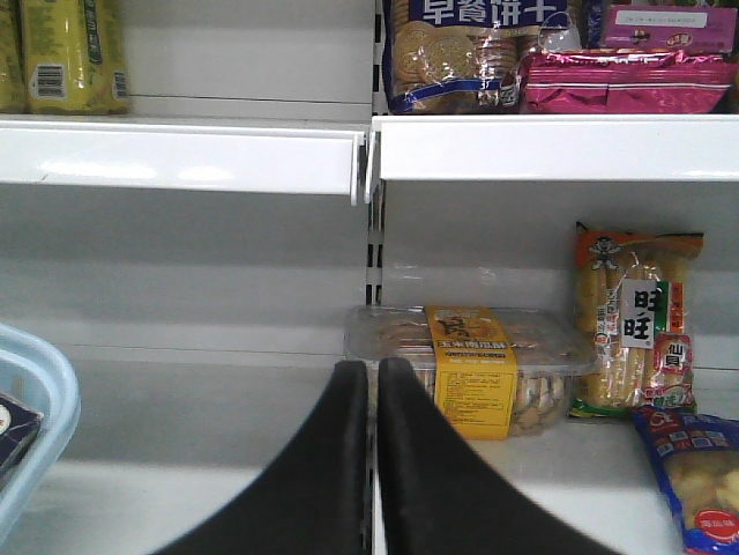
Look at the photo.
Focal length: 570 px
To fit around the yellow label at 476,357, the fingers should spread three inches.
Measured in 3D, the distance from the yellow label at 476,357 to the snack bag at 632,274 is eight inches.
